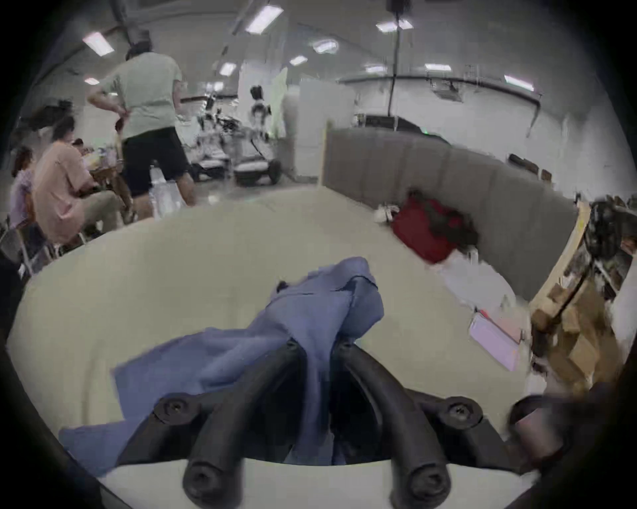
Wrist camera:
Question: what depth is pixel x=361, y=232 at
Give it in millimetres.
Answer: 584 mm from the camera.

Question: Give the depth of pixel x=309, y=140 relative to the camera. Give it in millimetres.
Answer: About 2618 mm from the camera.

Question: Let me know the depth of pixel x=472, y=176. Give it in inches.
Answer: Estimated at 16.3 in.

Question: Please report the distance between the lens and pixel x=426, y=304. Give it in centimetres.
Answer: The depth is 35.1 cm.

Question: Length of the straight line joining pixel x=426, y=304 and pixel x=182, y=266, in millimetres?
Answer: Straight line: 543 mm.

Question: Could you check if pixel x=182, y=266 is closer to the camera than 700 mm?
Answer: Yep

